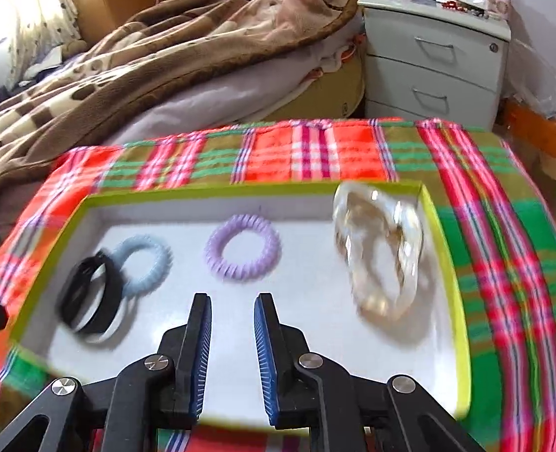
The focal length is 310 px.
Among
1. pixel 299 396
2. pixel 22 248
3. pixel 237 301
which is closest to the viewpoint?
pixel 299 396

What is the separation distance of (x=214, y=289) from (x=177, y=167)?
14.9cm

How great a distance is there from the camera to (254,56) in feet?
1.693

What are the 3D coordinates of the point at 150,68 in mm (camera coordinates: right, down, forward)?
(-229, -301, 483)

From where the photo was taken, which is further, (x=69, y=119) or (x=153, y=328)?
(x=69, y=119)

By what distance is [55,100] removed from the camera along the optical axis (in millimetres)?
625

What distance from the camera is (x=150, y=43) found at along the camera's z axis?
0.802 metres

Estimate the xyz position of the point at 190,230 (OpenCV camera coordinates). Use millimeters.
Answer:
(-67, 3, 230)

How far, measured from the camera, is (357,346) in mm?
159

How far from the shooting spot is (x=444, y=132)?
286mm

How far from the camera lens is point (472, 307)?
0.539ft

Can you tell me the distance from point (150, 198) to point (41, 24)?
252.0cm

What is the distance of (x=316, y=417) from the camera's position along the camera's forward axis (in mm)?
65

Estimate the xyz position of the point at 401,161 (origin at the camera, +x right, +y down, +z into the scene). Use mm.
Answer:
(114, -58, 259)

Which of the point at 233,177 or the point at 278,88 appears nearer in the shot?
the point at 233,177

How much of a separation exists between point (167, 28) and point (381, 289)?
1257 mm

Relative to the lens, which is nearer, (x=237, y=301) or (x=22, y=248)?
(x=237, y=301)

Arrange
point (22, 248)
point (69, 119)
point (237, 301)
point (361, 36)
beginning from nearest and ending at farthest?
point (237, 301), point (22, 248), point (69, 119), point (361, 36)

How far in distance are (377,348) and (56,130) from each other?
0.560m

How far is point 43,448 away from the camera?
0.036 meters

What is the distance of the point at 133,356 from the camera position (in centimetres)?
16.3

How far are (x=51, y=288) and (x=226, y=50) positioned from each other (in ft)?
1.764

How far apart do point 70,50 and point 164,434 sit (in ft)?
8.070
